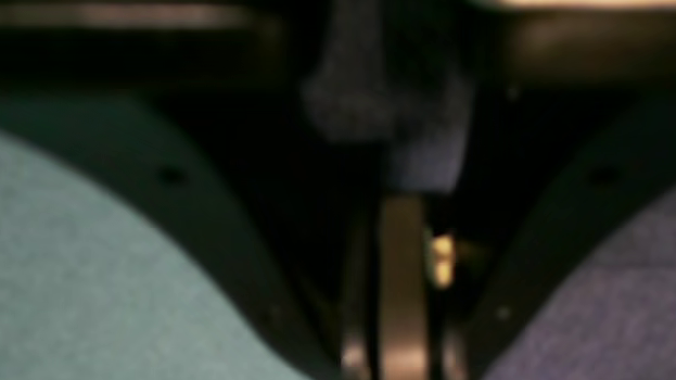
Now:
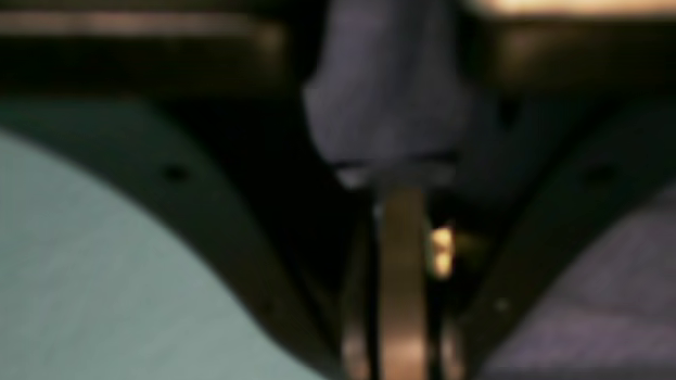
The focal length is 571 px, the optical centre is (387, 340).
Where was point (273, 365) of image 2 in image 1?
[143, 257]
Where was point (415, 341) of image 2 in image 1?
moved
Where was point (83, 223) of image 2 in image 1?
out of view
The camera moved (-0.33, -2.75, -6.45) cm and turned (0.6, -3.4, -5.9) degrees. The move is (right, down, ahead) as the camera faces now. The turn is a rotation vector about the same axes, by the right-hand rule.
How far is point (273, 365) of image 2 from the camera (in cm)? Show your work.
In image 1: (143, 257)
Lens distortion: small
Without the rotation = (143, 257) rotated by (-0.6, 3.4, 5.9) degrees = (192, 243)
Disparity in y = 243 - 365 = -122 px
Pixels from centre = 243 - 340 = -97 px
Depth = (focal length · move down - pixels from centre · move ahead) / disparity = (571 · (-2.75) - (-97) · (-6.45)) / (-122) = (-1570.25 - 625.65) / (-122) = -2195.9 / (-122) = 18.0 cm
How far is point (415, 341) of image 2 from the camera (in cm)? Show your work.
In image 1: it moved, so can't triangulate
Depth by eye ≈ 8.9 cm
